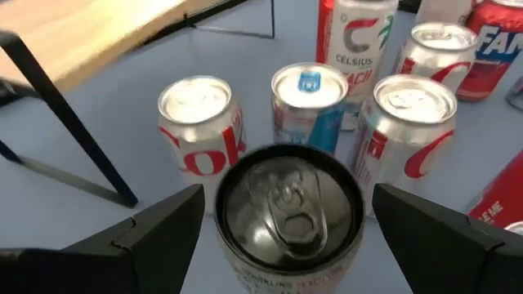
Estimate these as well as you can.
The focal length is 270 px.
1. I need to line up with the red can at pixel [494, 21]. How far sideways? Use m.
0.24 m to the right
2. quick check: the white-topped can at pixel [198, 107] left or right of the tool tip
Left
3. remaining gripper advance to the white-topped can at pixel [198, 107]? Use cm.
8 cm
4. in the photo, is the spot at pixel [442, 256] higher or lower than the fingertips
Lower
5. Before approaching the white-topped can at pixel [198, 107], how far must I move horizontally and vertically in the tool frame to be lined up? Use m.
0.05 m to the left; 0.02 m up
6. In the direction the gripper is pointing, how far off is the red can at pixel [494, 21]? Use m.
0.22 m
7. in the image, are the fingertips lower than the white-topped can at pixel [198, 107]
Yes
